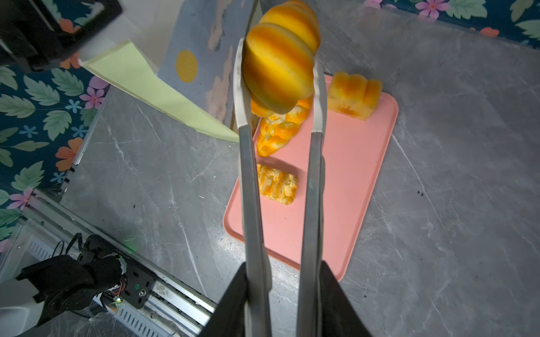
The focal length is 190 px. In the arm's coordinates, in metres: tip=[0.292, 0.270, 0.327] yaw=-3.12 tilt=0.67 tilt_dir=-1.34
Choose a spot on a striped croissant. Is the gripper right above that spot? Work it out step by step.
Striped croissant: at (280, 58)
Where the gripper would land: (280, 271)
Error right in the image ≈ 0.000 m
Error up in the image ≈ 0.112 m
Image right, in the arm's axes = (cos(yaw), sin(yaw)) = (cos(-3.12), sin(-3.12)) = (-1.000, -0.022)
Image up, in the arm's axes = (-sin(yaw), cos(yaw)) = (0.022, -1.000)
Move = error right * image right + error up * image up = 0.000 * (-1.000, -0.022) + 0.112 * (0.022, -1.000) = (0.002, -0.112) m
New position = tip + move = (0.292, 0.270) + (0.002, -0.112) = (0.294, 0.158) m
Distance to move = sqrt(0.002^2 + (-0.112)^2) = 0.112 m
Lined up (within 0.02 m)? 0.112 >= 0.02, so no
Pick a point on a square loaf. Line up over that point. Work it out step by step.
Square loaf: at (353, 95)
Where the gripper would land: (280, 271)
Error right in the image ≈ 0.095 m
Error up in the image ≈ 0.206 m
Image right, in the arm's axes = (cos(yaw), sin(yaw)) = (cos(-3.12), sin(-3.12)) = (-1.000, -0.022)
Image up, in the arm's axes = (-sin(yaw), cos(yaw)) = (0.022, -1.000)
Move = error right * image right + error up * image up = 0.095 * (-1.000, -0.022) + 0.206 * (0.022, -1.000) = (-0.090, -0.208) m
New position = tip + move = (0.292, 0.270) + (-0.090, -0.208) = (0.202, 0.062) m
Distance to move = sqrt((-0.090)^2 + (-0.208)^2) = 0.227 m
Lined up to begin with (within 0.02 m)? 0.227 >= 0.02, so no
